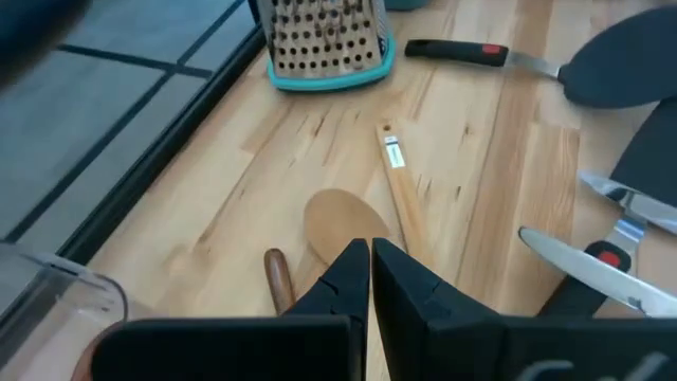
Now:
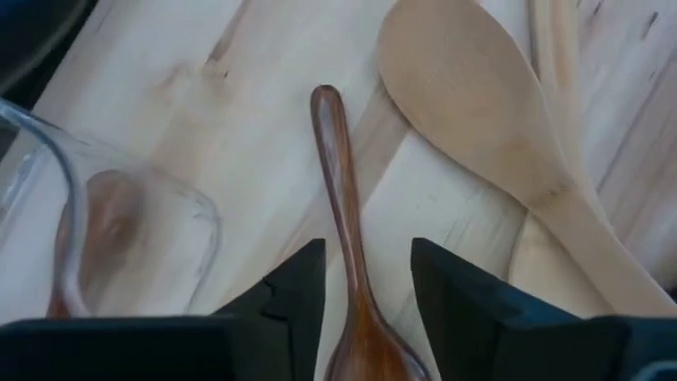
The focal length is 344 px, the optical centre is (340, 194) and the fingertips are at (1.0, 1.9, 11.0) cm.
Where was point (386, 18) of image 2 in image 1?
[306, 208]
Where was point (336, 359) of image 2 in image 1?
out of view
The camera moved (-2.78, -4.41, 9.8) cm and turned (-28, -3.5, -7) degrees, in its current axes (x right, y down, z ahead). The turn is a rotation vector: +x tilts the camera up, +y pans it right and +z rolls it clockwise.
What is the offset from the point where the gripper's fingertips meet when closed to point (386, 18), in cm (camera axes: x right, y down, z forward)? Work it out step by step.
In image 1: (306, 208)
Lens distortion: small
Corrected for the turn = (306, 208) rotated by (28, 3.5, 7) degrees = (335, 26)
Disparity in x = 335 - 386 = -51 px
Pixels from centre = 335 - 340 = -5 px
Depth = (focal length * move right - pixels from centre * move ahead) / disparity = (344 * (-2.78) - (-5) * 9.8) / (-51) = (-956.32 - (-49)) / (-51) = -907.32 / (-51) = 17.8 cm
Right of the camera = (x - centre x) * depth / focal length = (386 - 340) * 17.8 / 344 = 2.4 cm
Down from the camera = (y - centre y) * depth / focal length = (18 - 194) * 17.8 / 344 = -9.1 cm
Offset = (right, down, depth) - fingertips = (2.4, -9.1, 17.8) - (1.0, 1.9, 11.0) = (1.4, -11.0, 6.8) cm
Would the fingertips close on that exact spot? no
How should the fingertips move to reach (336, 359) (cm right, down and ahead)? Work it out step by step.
In image 1: out of view, so can't triangulate
Depth ≈ 17.1 cm
Right of the camera = (x - centre x) * depth / focal length = (336 - 340) * 17.1 / 344 = -0.2 cm
Down from the camera = (y - centre y) * depth / focal length = (359 - 194) * 17.1 / 344 = 8.2 cm
Offset = (right, down, depth) - fingertips = (-0.2, 8.2, 17.1) - (1.0, 1.9, 11.0) = (-1.2, 6.3, 6.1) cm
Would the fingertips close on that exact spot? no
